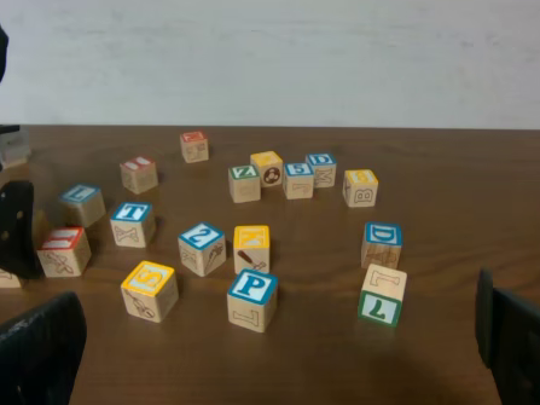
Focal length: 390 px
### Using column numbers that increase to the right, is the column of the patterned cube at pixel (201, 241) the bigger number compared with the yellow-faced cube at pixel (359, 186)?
No

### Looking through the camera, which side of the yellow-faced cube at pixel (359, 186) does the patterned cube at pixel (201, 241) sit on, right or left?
Left

